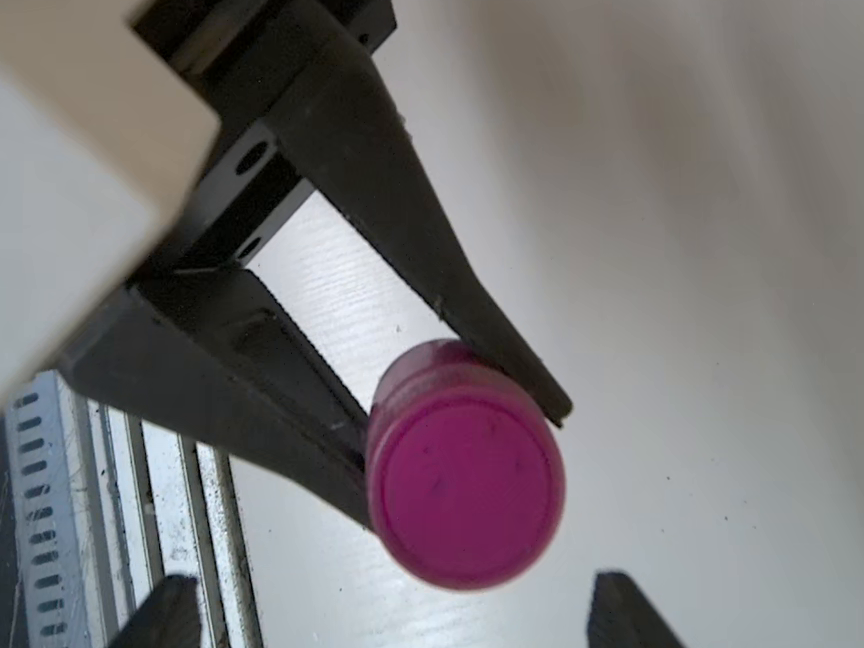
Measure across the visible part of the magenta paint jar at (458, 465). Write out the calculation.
True size: about 3.4 cm
Opposite edges: (366, 465), (563, 465)
Apparent size = 563 - 366 = 197 px
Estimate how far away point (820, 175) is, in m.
0.258
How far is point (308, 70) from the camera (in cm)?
12.0
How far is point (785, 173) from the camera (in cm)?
26.2
